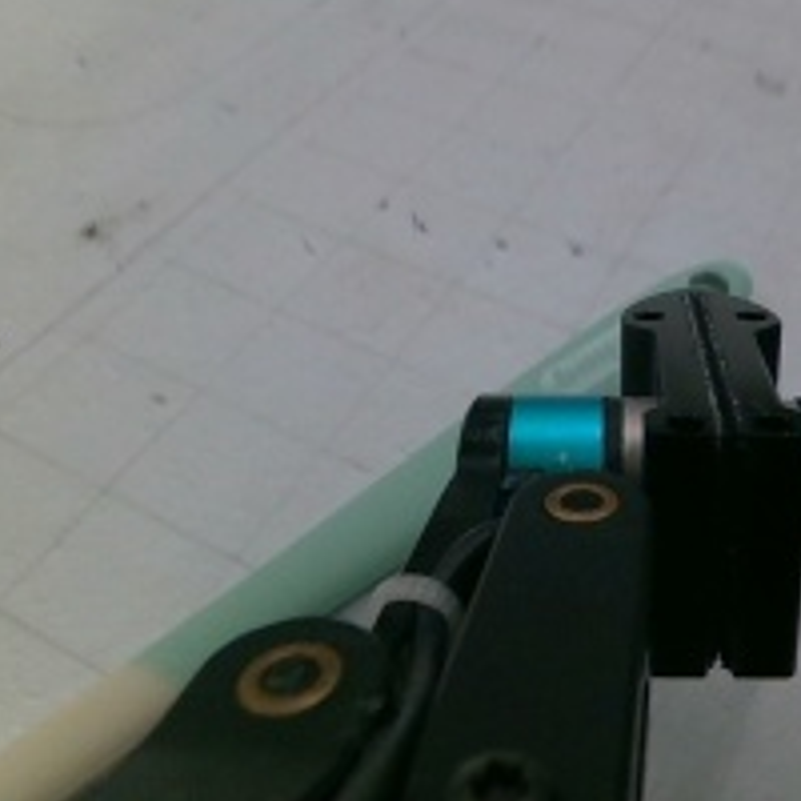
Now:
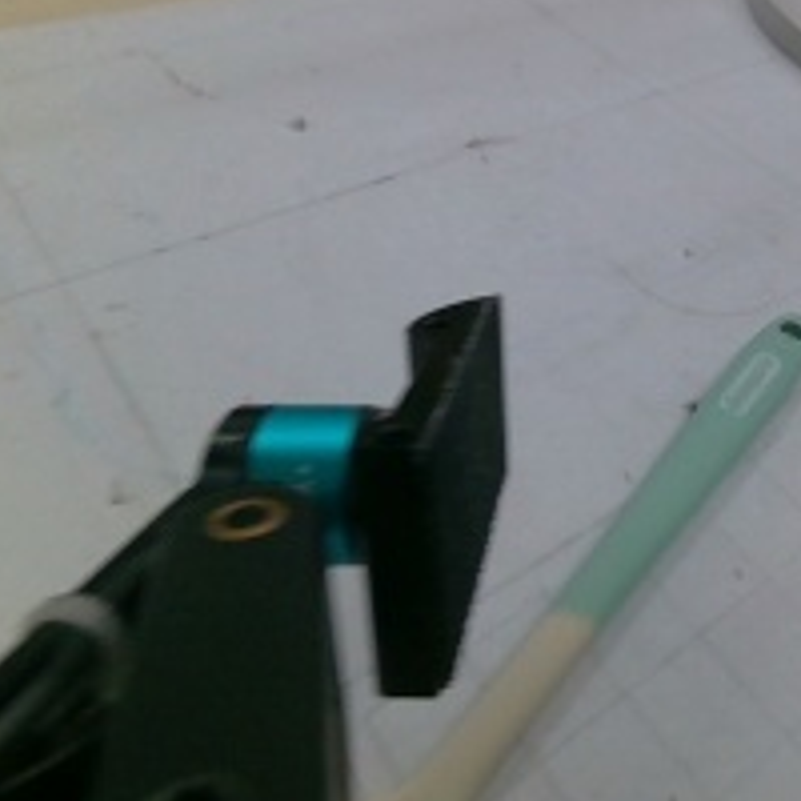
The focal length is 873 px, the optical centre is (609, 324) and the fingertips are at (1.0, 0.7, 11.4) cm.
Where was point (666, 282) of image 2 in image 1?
[51, 102]
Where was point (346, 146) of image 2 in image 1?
out of view
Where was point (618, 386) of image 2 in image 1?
out of view
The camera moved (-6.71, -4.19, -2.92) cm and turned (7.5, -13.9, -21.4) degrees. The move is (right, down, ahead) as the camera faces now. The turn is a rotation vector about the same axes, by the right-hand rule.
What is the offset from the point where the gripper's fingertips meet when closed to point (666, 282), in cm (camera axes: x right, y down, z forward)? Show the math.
In image 1: (51, 102)
Lens distortion: small
Without the rotation = (51, 102) rotated by (-7.5, 13.9, 21.4) degrees = (403, 108)
Disparity in x = 403 - 666 = -263 px
Pixels from centre = 403 - 609 = -206 px
Depth = (focal length * move right - pixels from centre * move ahead) / disparity = (873 * (-6.71) - (-206) * (-2.92)) / (-263) = (-5857.83 - 601.52) / (-263) = -6459.35 / (-263) = 24.6 cm
Right of the camera = (x - centre x) * depth / focal length = (666 - 609) * 24.6 / 873 = 1.6 cm
Down from the camera = (y - centre y) * depth / focal length = (282 - 324) * 24.6 / 873 = -1.2 cm
Offset = (right, down, depth) - fingertips = (1.6, -1.2, 24.6) - (1.0, 0.7, 11.4) = (0.6, -1.9, 13.2) cm
Between the fingers? no
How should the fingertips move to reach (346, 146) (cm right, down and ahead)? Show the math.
In image 1: out of view, so can't triangulate
Estimated depth ≈ 26.4 cm
Right of the camera = (x - centre x) * depth / focal length = (346 - 609) * 26.4 / 873 = -8.0 cm
Down from the camera = (y - centre y) * depth / focal length = (146 - 324) * 26.4 / 873 = -5.4 cm
Offset = (right, down, depth) - fingertips = (-8.0, -5.4, 26.4) - (1.0, 0.7, 11.4) = (-9.0, -6.1, 15.0) cm
Between the fingers? no
